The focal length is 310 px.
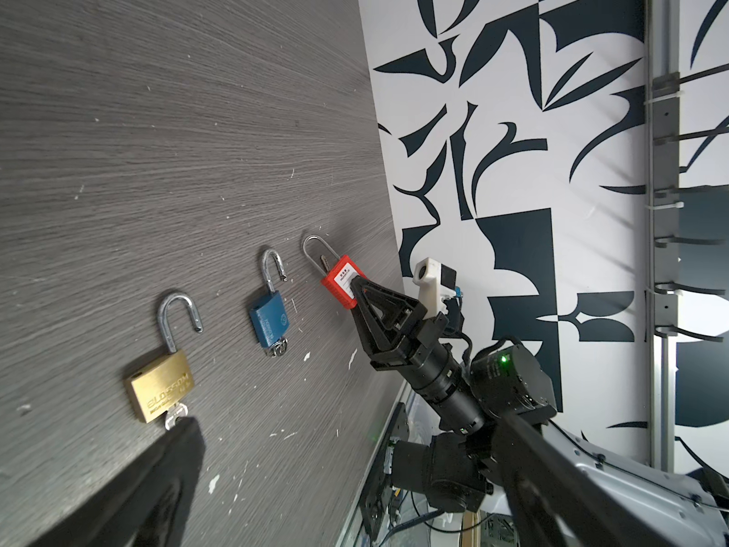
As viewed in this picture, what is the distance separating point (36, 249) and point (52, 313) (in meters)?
0.03

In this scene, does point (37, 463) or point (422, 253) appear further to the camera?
point (422, 253)

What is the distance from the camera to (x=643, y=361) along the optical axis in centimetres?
62.8

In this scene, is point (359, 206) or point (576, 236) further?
point (576, 236)

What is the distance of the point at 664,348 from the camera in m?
0.58

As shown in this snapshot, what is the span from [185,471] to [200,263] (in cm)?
16.7

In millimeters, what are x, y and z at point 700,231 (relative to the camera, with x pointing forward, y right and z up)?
(536, 552, 66)

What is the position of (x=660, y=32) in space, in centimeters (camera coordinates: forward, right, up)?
(46.8, 43.9, 33.6)

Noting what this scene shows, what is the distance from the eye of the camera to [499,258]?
2.184 ft

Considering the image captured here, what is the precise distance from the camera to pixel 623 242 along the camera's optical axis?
58.1 cm

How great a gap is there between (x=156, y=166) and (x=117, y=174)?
0.088 feet

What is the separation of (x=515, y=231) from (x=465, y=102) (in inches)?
10.18

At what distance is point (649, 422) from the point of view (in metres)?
0.65

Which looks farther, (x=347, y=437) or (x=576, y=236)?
(x=576, y=236)

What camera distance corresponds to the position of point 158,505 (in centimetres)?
7.7

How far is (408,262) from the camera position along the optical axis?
74.3 cm

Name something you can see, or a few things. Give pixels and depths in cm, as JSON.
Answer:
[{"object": "red padlock", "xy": [340, 281], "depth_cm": 34.2}]

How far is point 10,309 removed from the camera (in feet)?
0.43
